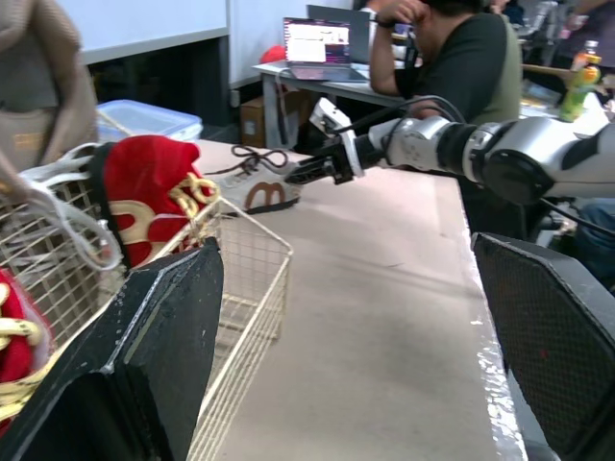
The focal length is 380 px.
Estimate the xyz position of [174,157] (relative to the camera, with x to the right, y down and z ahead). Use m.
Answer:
(-0.092, -0.044, 0.250)

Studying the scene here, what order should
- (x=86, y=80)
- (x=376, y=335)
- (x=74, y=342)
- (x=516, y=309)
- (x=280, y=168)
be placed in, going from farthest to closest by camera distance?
(x=280, y=168) → (x=376, y=335) → (x=86, y=80) → (x=516, y=309) → (x=74, y=342)

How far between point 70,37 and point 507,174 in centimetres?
35.2

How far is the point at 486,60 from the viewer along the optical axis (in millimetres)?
832

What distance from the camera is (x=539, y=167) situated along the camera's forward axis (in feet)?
1.083

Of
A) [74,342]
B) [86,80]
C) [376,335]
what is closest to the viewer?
[74,342]

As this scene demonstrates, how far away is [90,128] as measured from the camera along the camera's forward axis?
0.249m

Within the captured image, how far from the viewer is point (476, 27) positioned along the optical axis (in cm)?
85.2

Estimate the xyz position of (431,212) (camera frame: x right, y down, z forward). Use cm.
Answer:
(18.9, -1.9, 59.5)

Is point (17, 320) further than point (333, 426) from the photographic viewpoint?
No

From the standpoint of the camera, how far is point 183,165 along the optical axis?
9.96 inches

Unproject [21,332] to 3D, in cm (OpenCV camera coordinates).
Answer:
(-11.3, 4.2, 14.3)

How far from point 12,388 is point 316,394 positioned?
0.227 metres

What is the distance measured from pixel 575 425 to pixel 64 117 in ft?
0.908

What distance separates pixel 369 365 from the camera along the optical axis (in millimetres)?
348

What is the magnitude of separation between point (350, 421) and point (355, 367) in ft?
0.171

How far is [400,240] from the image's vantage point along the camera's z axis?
0.525 m

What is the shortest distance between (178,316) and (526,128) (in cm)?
37.3

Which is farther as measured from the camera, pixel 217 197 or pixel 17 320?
pixel 217 197

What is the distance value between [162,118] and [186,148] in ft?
1.495

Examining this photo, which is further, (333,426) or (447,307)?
(447,307)

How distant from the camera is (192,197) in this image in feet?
0.937

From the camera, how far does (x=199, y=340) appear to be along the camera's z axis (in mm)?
81
